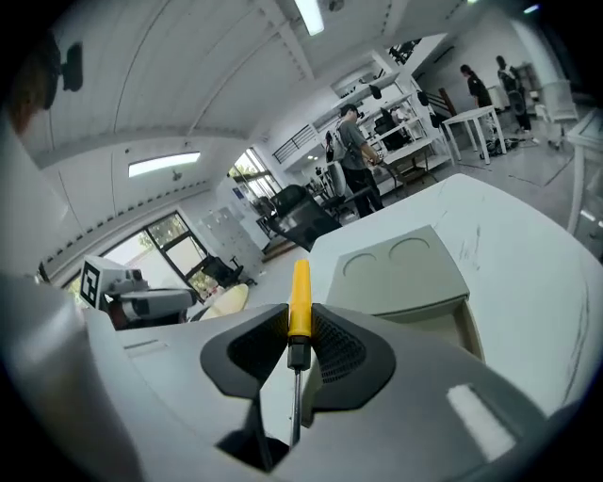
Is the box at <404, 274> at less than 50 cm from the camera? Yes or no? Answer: Yes
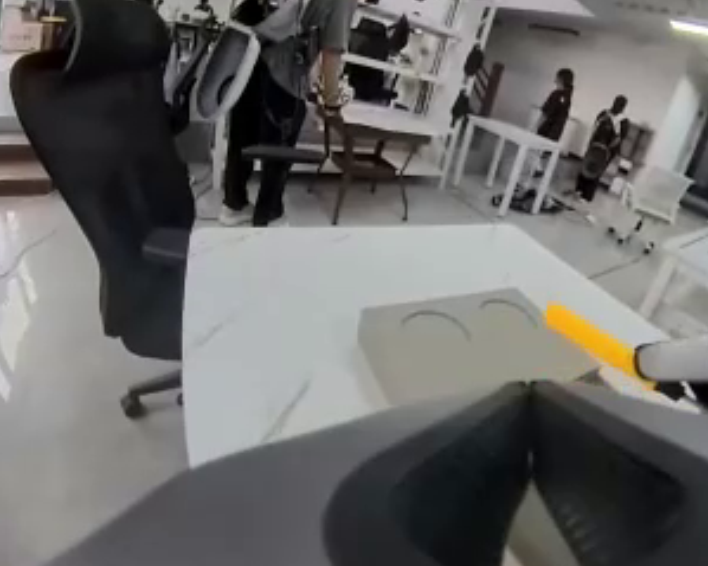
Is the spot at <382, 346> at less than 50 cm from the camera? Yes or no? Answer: Yes
